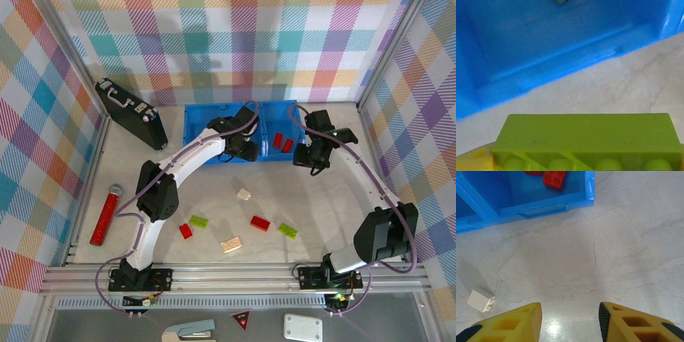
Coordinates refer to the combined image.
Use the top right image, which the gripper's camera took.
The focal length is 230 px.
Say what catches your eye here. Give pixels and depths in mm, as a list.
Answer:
- lime green lego (589,135): 84 mm

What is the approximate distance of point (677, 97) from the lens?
219 millimetres

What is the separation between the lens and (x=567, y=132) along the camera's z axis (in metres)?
0.086

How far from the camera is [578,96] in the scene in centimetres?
21.5

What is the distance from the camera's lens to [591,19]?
204 mm

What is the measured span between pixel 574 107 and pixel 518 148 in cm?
13.6

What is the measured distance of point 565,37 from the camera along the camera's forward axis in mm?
205

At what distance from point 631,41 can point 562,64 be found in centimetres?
5.0

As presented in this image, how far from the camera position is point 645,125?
0.280 feet

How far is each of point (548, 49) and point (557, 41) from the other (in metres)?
0.011

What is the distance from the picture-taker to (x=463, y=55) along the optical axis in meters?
0.158

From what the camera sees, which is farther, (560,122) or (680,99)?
(680,99)

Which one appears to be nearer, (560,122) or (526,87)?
(560,122)

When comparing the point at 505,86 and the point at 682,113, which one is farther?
the point at 682,113

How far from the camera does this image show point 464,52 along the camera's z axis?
0.534 feet

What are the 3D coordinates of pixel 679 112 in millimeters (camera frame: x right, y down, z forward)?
(107, 26, 221)

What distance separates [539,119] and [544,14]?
134mm

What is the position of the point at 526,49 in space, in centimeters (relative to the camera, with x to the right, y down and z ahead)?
(-3.7, -3.1, 20.4)
